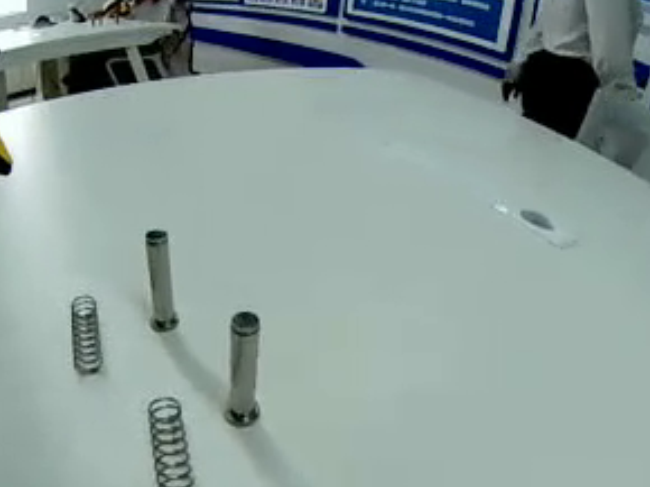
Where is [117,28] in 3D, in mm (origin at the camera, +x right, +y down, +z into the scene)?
(-957, -1099, 1986)

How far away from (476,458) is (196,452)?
134 millimetres

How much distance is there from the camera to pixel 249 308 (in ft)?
0.91

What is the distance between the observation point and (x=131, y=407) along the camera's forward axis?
20.1 cm

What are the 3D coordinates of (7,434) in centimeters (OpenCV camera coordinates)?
(-14.9, 8.4, 17.1)

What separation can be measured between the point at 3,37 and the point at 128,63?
1082mm

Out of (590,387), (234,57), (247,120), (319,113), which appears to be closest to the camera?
(590,387)

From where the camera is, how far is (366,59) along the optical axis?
9.155 feet

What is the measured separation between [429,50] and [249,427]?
2596 mm

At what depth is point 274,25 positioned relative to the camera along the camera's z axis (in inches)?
131.34

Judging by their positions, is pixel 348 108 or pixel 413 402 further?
pixel 348 108

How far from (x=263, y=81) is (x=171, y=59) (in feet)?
6.21

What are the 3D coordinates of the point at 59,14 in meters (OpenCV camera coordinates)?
(-2.327, -2.260, 3.525)

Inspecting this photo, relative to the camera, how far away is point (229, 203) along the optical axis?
395 mm

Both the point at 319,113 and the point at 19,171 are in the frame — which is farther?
the point at 319,113

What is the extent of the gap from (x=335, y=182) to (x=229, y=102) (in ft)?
1.06

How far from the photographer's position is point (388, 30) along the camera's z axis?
2597 mm

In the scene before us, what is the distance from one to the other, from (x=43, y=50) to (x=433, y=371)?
2159mm

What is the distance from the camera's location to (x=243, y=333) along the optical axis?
0.18 m

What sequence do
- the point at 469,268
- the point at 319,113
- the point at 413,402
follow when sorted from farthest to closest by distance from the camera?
1. the point at 319,113
2. the point at 469,268
3. the point at 413,402

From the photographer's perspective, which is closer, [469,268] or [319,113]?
[469,268]

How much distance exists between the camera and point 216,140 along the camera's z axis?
0.54m

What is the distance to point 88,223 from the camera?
1.126 feet
